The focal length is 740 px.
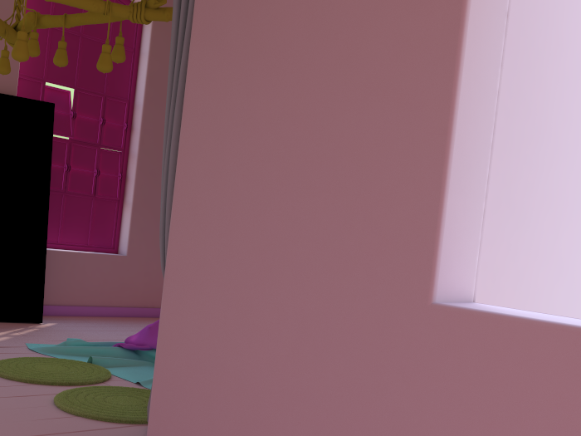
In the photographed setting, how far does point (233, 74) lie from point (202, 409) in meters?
1.39

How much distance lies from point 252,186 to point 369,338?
823 millimetres

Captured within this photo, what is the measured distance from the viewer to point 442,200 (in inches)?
90.5

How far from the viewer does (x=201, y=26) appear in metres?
3.27

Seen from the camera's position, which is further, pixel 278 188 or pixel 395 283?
pixel 278 188

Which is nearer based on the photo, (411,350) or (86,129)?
(411,350)

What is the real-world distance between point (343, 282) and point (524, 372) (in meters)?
0.70

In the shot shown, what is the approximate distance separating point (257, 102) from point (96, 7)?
2.12m

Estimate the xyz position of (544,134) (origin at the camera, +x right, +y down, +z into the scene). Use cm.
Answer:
(95, -31, 286)

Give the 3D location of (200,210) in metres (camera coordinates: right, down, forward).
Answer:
(-0.39, -0.03, 3.14)

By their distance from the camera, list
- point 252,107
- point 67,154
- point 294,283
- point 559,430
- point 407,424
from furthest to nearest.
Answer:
point 67,154 → point 252,107 → point 294,283 → point 407,424 → point 559,430

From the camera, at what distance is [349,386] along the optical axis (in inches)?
97.3

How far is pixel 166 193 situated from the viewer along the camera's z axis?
3424 millimetres

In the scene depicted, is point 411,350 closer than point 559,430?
No

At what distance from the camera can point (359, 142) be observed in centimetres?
255

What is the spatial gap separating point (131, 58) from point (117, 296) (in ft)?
9.04

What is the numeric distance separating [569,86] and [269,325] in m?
1.50

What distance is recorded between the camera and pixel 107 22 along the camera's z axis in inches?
195

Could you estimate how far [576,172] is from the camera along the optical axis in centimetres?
307

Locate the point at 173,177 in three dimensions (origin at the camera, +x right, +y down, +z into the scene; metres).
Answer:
(-0.54, -0.19, 3.36)

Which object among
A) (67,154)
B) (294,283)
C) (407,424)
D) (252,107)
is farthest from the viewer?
(67,154)

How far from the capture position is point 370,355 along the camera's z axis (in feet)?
7.95

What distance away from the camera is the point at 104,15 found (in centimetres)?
463
